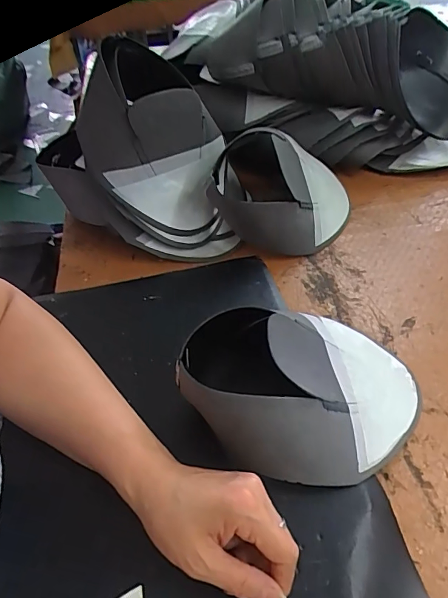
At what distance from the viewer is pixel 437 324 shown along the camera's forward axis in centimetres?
51.0

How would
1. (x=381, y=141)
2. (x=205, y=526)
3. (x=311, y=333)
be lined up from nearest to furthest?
(x=205, y=526), (x=311, y=333), (x=381, y=141)

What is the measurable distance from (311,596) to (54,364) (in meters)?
0.269

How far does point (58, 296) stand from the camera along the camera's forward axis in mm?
524

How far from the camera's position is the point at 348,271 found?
0.573 m

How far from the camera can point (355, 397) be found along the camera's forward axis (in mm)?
419

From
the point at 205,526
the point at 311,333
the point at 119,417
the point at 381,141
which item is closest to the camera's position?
the point at 205,526

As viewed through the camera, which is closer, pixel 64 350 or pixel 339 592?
pixel 339 592

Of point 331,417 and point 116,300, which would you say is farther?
point 116,300

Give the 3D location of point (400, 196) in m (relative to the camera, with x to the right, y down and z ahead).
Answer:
(0.276, -0.160, 0.687)

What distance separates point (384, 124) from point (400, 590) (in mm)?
639

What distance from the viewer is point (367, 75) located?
0.660 metres

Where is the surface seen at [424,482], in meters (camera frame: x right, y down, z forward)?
(0.178, 0.162, 0.390)

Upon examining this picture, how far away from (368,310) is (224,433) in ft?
0.838

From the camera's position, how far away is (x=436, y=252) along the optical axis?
597 mm

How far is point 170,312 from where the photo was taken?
1.666 ft

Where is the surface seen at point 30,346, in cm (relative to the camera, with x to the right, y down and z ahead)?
(-16.8, 4.1, 38.2)

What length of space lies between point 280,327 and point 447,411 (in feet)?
0.625

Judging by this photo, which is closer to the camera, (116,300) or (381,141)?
(116,300)

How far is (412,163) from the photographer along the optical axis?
2.398 ft

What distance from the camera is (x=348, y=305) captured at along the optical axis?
0.534 metres

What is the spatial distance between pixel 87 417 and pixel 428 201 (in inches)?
23.32

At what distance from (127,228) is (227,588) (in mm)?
415
